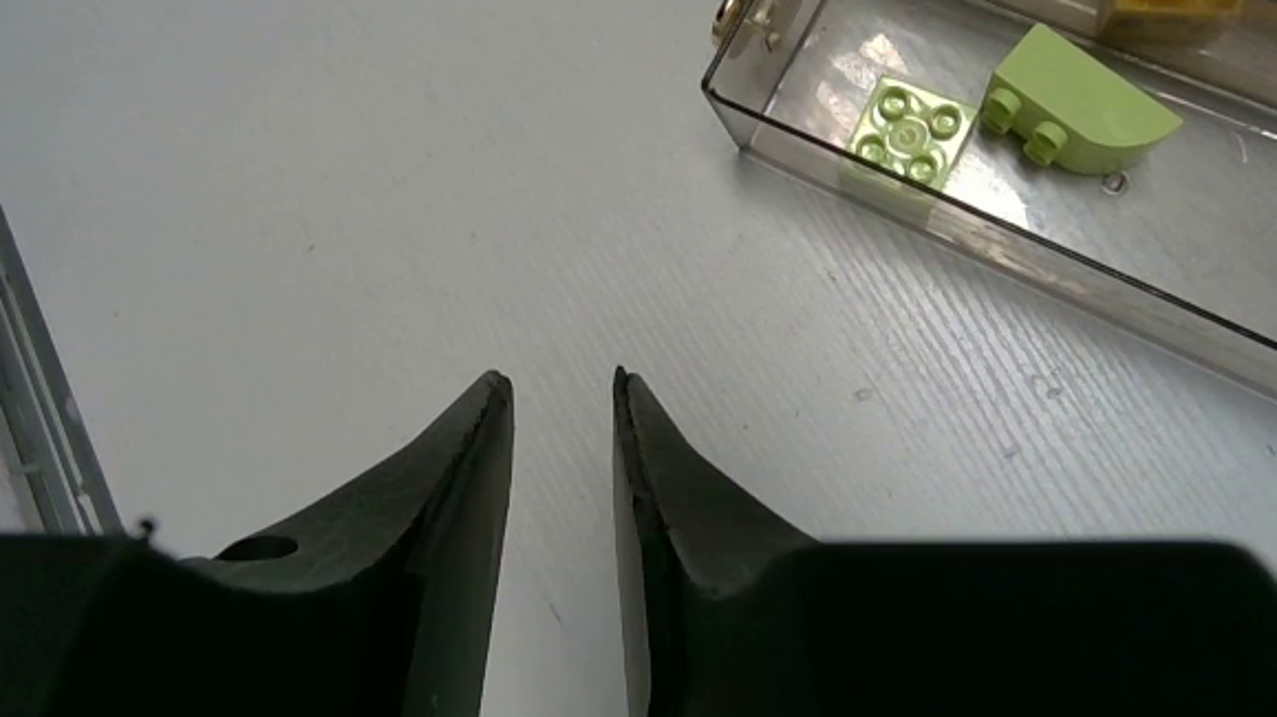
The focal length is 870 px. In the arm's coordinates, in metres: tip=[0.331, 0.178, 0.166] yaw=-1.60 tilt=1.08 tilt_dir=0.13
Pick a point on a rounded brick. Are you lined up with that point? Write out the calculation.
Rounded brick: at (1084, 109)
Spot straight below the gripper: (706, 418)
Offset right in the image: about 0.115 m
Offset up in the image: about 0.084 m
Image right, in the arm's axes = (cos(yaw), sin(yaw)) = (cos(-1.60), sin(-1.60)) = (-0.029, -1.000)
Image up, in the arm's axes = (-sin(yaw), cos(yaw)) = (1.000, -0.029)
Move = offset right * image right + offset up * image up = 0.115 * (-0.029, -1.000) + 0.084 * (1.000, -0.029) = (0.081, -0.117) m
Goal = tip + move = (0.331, 0.178) + (0.081, -0.117) = (0.412, 0.061) m
Distance to move = sqrt(0.081^2 + (-0.117)^2) = 0.142 m
Lined up (within 0.02 m)? 0.142 >= 0.02, so no
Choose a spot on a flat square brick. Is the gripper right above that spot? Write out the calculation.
Flat square brick: at (909, 131)
Spot straight below the gripper: (706, 418)
Offset right in the image: about 0.068 m
Offset up in the image: about 0.087 m
Image right, in the arm's axes = (cos(yaw), sin(yaw)) = (cos(-1.60), sin(-1.60)) = (-0.029, -1.000)
Image up, in the arm's axes = (-sin(yaw), cos(yaw)) = (1.000, -0.029)
Move = offset right * image right + offset up * image up = 0.068 * (-0.029, -1.000) + 0.087 * (1.000, -0.029) = (0.085, -0.071) m
Goal = tip + move = (0.331, 0.178) + (0.085, -0.071) = (0.416, 0.107) m
Distance to move = sqrt(0.085^2 + (-0.071)^2) = 0.111 m
Lined up (within 0.02 m)? 0.111 >= 0.02, so no
